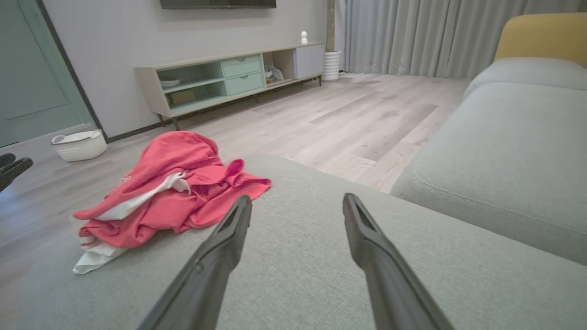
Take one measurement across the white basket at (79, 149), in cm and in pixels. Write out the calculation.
Physical size ≈ 20.4 cm
Edge pixels: (77, 132), (81, 160)
Apparent size = √((81 - 77)² + (160 - 132)²) = 28 px
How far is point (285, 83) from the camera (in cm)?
253.1
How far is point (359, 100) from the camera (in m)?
2.275
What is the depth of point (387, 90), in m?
2.511
